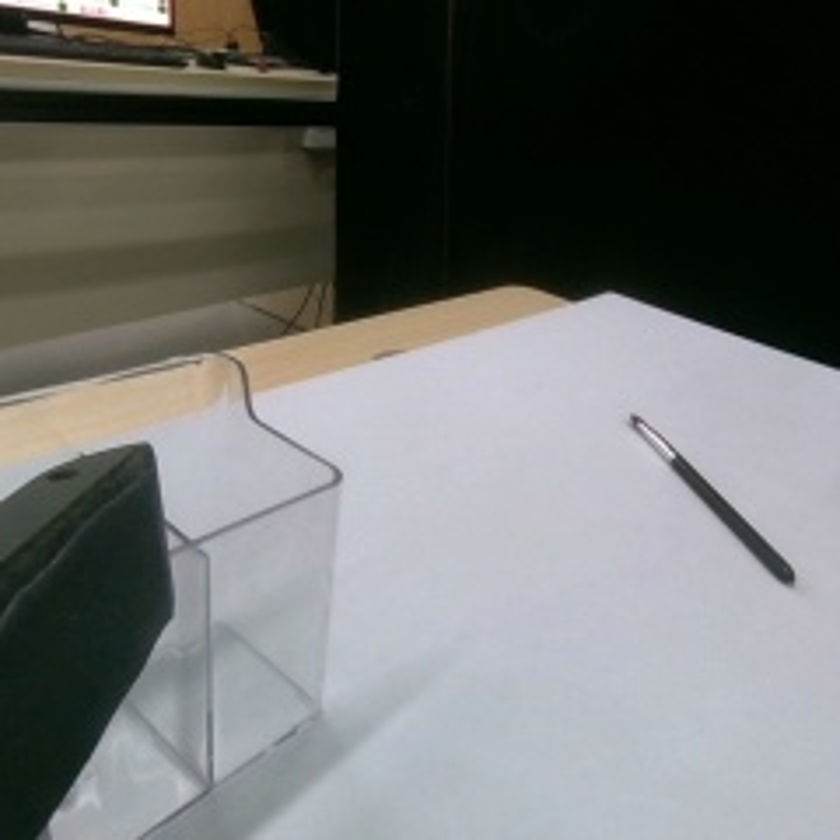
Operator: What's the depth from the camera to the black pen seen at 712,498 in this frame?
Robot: About 0.382 m.
